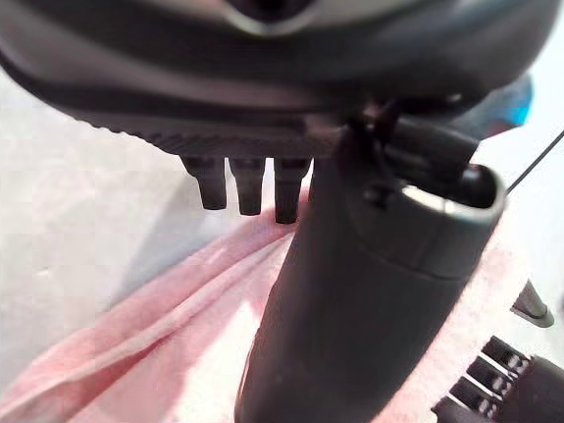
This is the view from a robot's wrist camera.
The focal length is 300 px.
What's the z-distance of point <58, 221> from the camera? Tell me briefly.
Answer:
17.5 cm or so.
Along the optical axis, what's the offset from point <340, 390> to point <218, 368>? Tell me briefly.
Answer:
Roughly 10.3 cm farther from the camera.
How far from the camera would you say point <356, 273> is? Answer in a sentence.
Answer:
It's roughly 6.4 cm from the lens.
